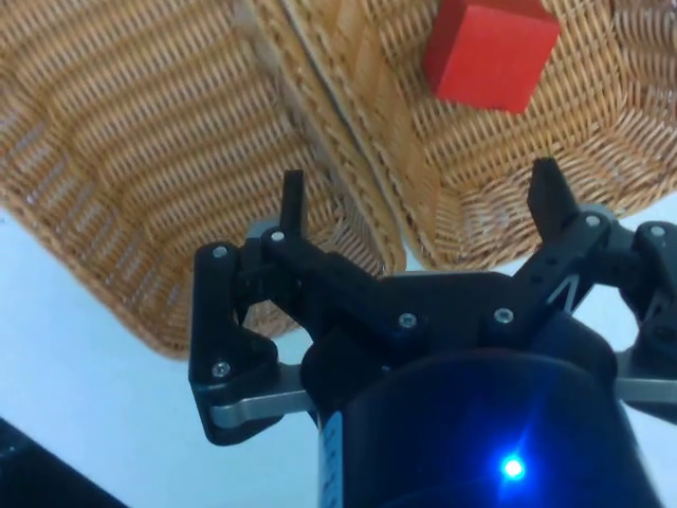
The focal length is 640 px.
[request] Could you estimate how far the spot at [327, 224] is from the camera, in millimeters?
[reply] 458 mm
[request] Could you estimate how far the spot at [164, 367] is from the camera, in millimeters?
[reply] 560 mm
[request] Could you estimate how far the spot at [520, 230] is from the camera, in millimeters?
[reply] 421 mm
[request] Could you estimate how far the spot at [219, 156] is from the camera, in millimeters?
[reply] 422 mm
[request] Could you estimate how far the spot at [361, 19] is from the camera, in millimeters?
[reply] 360 mm
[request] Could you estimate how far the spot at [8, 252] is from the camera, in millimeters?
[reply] 473 mm
